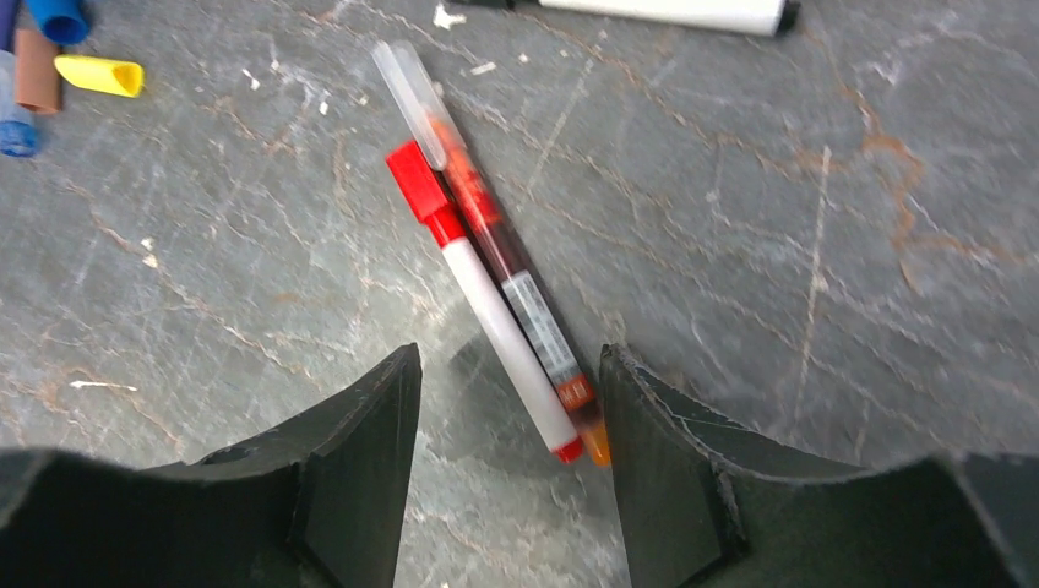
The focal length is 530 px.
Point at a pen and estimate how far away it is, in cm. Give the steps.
Pixel: (430, 205)
Edge pixels: (399, 149), (575, 458)
Size in pixels = √((575 - 399)² + (458 - 149)²) = 356 px
Real size ≈ 10.5 cm
Depth = focal length × real size / size in pixels = 530 × 10.5 / 356 = 15.6 cm
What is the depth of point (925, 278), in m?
0.134
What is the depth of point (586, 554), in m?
0.154
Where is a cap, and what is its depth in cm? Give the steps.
Pixel: (593, 435)
Edge pixels: (592, 427), (601, 465)
Size in pixels = √((601 - 592)² + (465 - 427)²) = 39 px
Real size ≈ 1.1 cm
Depth = focal length × real size / size in pixels = 530 × 1.1 / 39 = 14.9 cm
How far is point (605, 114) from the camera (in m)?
0.157
